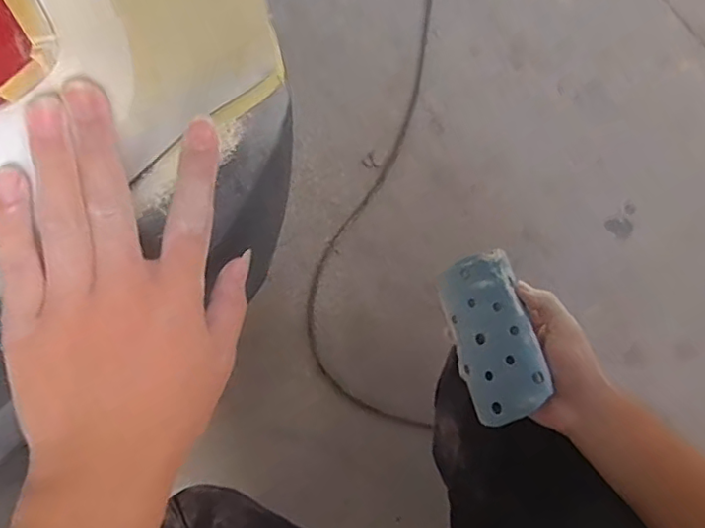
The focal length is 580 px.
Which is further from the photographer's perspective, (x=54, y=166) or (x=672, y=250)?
(x=672, y=250)

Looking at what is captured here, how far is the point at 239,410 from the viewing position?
81.1 cm

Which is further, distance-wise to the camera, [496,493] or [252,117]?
[496,493]

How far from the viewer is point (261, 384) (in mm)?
829

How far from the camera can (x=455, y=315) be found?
53.0 centimetres

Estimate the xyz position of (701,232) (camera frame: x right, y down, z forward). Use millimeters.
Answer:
(534, -48, 866)

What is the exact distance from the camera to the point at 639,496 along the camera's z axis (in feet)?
1.503

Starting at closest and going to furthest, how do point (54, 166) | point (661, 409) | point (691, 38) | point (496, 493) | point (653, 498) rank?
1. point (54, 166)
2. point (653, 498)
3. point (496, 493)
4. point (661, 409)
5. point (691, 38)

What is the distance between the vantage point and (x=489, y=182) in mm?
889

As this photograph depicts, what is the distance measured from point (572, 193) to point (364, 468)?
0.512 m

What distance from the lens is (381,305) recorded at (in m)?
0.864

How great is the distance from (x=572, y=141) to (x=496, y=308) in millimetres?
529

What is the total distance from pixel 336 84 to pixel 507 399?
65.8cm

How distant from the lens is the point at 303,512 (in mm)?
792

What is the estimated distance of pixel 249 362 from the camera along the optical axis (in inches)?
32.87

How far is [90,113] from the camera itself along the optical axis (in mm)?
252

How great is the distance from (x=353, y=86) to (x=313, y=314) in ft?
1.282

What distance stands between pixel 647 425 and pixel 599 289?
446 mm

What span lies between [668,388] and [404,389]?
394 millimetres

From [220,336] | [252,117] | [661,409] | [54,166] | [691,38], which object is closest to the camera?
[54,166]

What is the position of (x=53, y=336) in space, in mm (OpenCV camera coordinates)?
(-128, 31, 257)

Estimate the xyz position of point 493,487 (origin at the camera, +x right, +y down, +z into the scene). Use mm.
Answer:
(135, 213, 549)

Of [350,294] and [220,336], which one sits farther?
[350,294]
